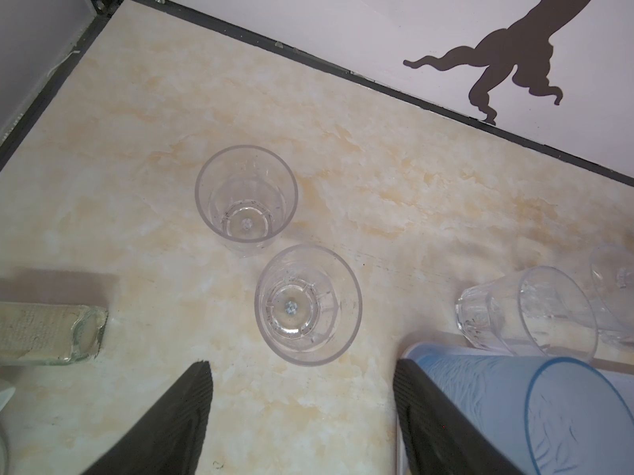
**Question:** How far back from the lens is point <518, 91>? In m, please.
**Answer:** 0.427 m

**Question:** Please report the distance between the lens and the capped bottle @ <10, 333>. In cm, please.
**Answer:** 18.6 cm

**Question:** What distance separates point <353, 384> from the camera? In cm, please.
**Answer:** 28.1 cm

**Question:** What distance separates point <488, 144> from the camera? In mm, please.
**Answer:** 433 mm

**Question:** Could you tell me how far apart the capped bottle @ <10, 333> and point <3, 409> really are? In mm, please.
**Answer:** 71 mm

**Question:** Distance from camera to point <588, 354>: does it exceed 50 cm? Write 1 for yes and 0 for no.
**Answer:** 0

